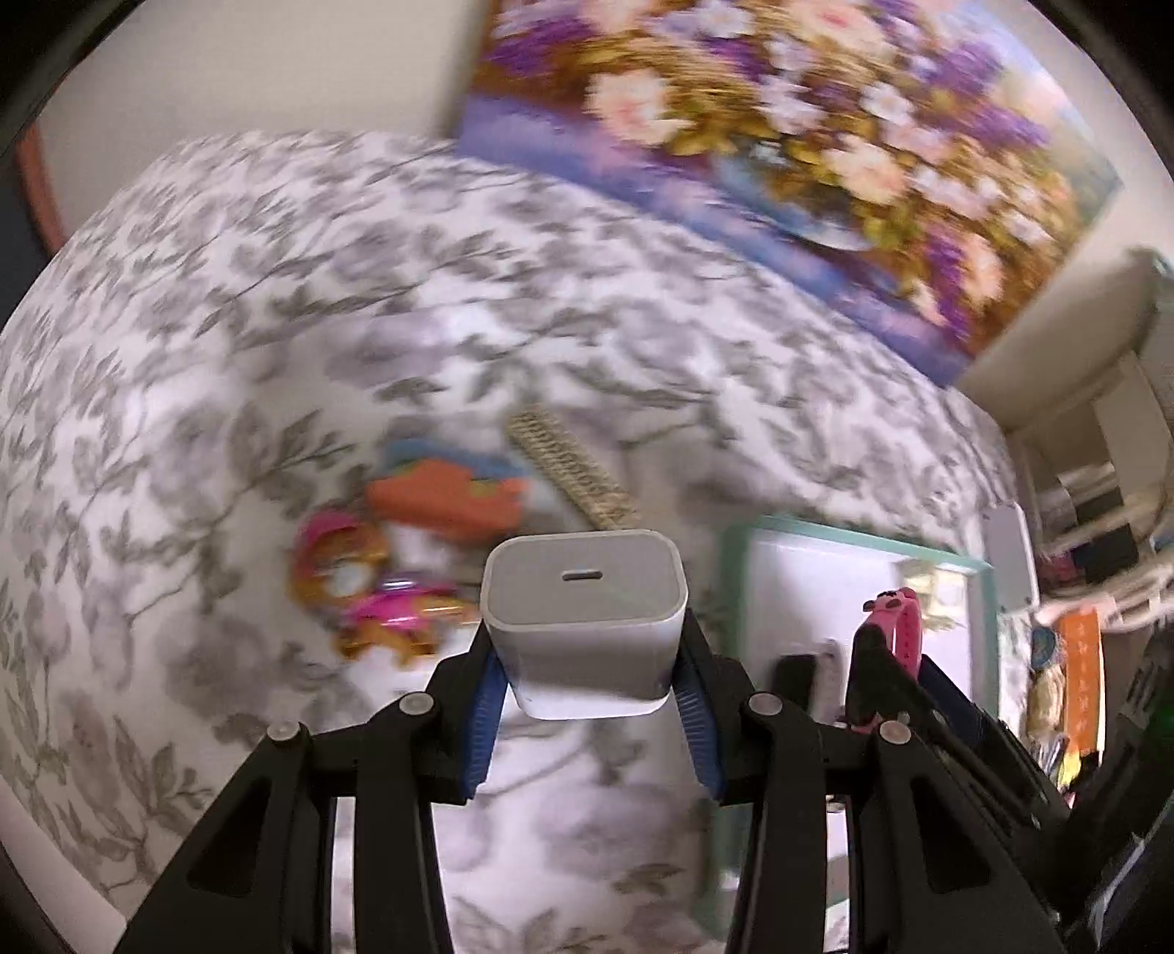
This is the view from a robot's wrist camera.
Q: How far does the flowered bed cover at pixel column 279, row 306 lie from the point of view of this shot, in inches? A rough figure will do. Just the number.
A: 9
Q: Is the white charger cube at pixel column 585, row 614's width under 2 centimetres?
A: No
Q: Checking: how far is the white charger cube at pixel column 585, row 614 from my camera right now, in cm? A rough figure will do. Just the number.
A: 9
